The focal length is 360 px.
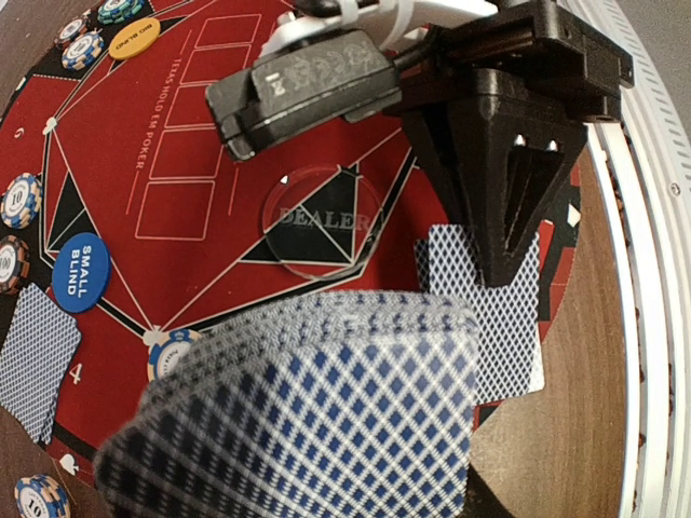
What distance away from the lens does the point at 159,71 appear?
211 millimetres

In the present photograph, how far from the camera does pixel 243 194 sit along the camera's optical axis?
0.188m

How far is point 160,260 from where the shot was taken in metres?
0.179

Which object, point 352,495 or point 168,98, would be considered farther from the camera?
point 168,98

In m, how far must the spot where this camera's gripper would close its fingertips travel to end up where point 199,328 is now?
0.114

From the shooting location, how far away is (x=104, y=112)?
8.00 inches

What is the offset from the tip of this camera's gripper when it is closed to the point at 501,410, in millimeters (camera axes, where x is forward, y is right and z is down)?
(73, 74, 19)

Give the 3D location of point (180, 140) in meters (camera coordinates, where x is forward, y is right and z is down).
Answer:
(0.196, -0.107, -0.079)

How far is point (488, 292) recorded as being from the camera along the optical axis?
16.2 cm

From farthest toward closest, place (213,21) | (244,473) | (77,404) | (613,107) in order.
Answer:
(213,21) > (77,404) > (613,107) > (244,473)

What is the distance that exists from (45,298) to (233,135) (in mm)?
193

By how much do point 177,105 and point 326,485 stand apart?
0.237m

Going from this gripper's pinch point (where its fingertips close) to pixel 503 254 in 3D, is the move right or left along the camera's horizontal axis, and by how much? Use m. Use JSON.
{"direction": "right", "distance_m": 0.062}

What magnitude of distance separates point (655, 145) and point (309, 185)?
265 mm

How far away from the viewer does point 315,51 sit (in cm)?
8.2

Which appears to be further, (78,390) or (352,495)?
(78,390)

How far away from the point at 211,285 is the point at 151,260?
0.040 meters

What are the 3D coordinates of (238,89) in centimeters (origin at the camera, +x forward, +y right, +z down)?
(7.9, -2.9, -4.5)

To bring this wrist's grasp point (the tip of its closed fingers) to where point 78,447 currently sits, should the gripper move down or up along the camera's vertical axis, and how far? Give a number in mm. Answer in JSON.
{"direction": "down", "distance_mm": 51}

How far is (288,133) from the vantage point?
86 mm

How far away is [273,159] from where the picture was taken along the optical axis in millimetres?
193

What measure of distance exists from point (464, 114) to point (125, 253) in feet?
0.611

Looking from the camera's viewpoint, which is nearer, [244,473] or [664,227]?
[244,473]

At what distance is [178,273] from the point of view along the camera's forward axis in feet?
0.582

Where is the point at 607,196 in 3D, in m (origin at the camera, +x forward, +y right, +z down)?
(0.195, 0.165, -0.047)

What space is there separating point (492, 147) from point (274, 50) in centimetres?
7.5

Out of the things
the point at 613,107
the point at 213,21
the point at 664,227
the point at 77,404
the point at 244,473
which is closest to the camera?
the point at 244,473
